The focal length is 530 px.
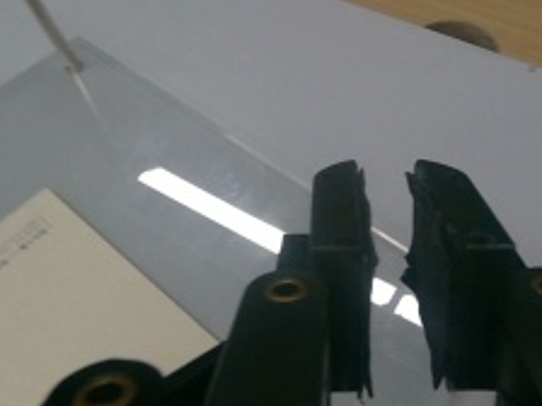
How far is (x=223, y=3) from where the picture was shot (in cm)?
30.0

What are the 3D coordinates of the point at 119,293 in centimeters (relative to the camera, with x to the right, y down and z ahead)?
(-5.5, 3.3, 20.6)

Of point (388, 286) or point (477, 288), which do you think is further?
point (388, 286)

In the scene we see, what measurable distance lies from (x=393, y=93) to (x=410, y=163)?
0.04 metres

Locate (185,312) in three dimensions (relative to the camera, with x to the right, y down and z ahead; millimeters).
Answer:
(-30, 39, 198)

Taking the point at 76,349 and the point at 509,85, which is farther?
the point at 509,85

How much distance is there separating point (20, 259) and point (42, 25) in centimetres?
14.5

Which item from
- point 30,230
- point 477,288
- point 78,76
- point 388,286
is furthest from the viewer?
point 78,76

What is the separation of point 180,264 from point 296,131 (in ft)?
0.26

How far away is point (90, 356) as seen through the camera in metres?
0.19

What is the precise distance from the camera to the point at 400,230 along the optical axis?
20.4cm

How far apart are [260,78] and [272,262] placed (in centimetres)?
10.3

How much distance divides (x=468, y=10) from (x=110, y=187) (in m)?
0.23

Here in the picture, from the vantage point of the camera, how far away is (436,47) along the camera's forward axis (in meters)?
0.26

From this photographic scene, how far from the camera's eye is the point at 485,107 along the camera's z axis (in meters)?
0.23

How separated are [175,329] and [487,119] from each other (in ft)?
0.52

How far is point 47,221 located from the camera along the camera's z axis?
0.750ft

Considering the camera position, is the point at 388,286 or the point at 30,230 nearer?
the point at 388,286

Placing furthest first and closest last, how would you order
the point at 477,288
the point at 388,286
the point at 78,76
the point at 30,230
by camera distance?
the point at 78,76 → the point at 30,230 → the point at 388,286 → the point at 477,288

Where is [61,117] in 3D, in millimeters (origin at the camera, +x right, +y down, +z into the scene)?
(-98, -41, 263)

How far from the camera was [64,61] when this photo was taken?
285mm

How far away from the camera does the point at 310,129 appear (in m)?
0.24

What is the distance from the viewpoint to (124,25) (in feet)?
0.98
